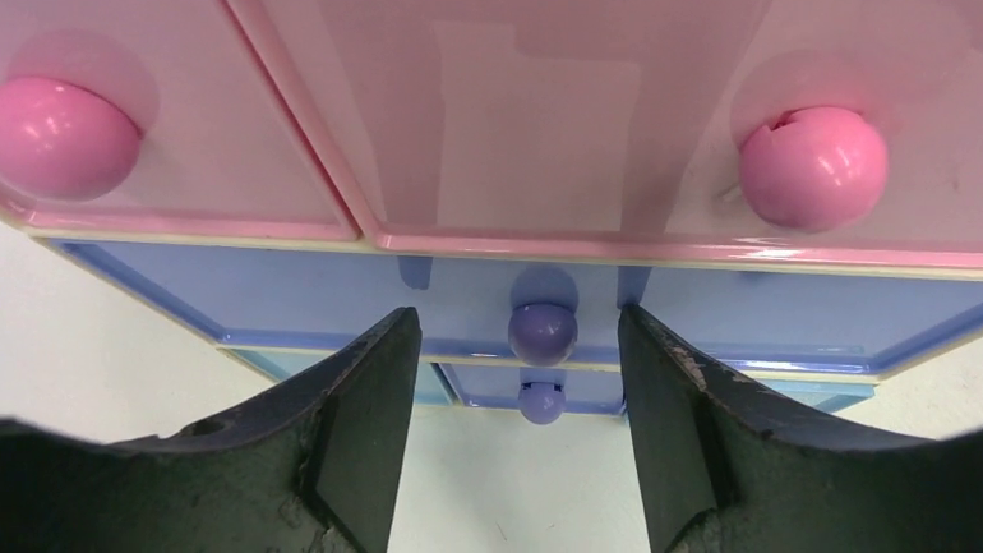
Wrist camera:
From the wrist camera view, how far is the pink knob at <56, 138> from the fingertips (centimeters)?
10.2 centimeters.
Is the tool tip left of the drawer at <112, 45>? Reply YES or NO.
NO.
